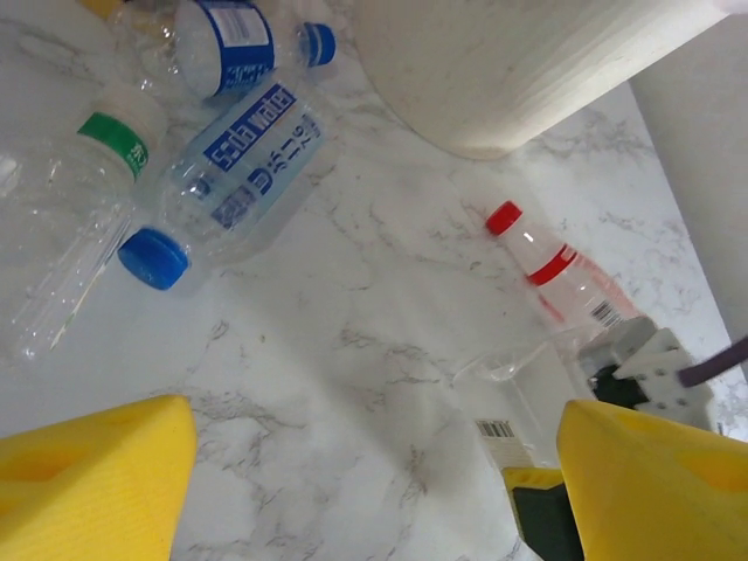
Tapping the barcode @ (492, 429) on its left side as the camera sees it: will that move the barcode @ (492, 429) away from the blue-capped bottle @ (235, 186)? -> yes
If your eyes travel down the frame, which of the blue-capped bottle @ (235, 186) or the barcode @ (492, 429) is the final one they meet? -> the barcode
To remove the blue-capped bottle @ (235, 186) from the shot by discarding one half, right or left, which half goes? -> left
Suppose a robot drags the barcode @ (492, 429) a little to the left. Relative to the image, is that away from the centre or toward the centre? -> toward the centre
Measured horizontally, which side edge of the photo is a longer distance from the green label @ (102, 127): right or left? -> right
